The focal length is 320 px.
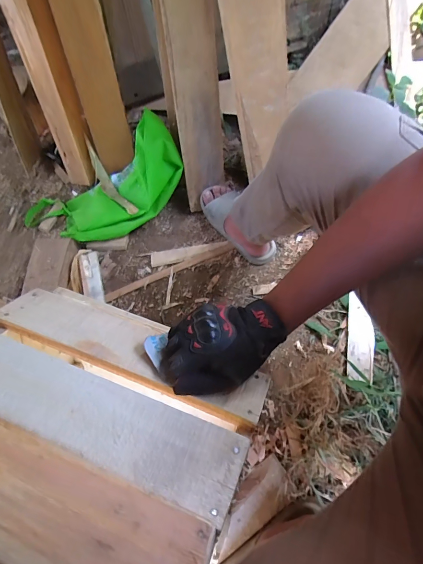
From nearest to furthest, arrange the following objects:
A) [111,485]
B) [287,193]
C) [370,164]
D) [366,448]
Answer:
[111,485], [370,164], [287,193], [366,448]

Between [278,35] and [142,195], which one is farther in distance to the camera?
[142,195]

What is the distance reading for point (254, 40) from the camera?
761 millimetres

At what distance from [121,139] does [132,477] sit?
3.399 feet

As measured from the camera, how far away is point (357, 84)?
43.09 inches

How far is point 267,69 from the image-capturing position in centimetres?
79.8

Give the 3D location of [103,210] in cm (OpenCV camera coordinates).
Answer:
(-33.6, -22.1, 100.6)

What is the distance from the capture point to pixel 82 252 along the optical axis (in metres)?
0.954

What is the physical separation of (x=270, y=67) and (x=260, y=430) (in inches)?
34.56

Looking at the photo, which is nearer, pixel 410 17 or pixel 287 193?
pixel 287 193

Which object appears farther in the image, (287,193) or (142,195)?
(142,195)

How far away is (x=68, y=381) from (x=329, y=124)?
478 millimetres

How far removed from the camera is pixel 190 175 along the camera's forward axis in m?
0.971

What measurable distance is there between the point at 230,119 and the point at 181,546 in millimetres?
1241

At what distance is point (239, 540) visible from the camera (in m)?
0.627

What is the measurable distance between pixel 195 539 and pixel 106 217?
0.885 metres

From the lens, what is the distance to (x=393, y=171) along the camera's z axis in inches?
13.85

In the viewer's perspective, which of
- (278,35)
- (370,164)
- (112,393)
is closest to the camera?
(112,393)

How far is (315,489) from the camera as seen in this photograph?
65.8 cm

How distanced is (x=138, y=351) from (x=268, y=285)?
53.9 centimetres

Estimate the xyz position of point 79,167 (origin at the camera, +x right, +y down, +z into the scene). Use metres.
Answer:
(-0.450, -0.389, 1.102)

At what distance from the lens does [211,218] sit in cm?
98.1

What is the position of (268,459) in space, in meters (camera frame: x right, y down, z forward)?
(0.125, 0.385, 0.703)
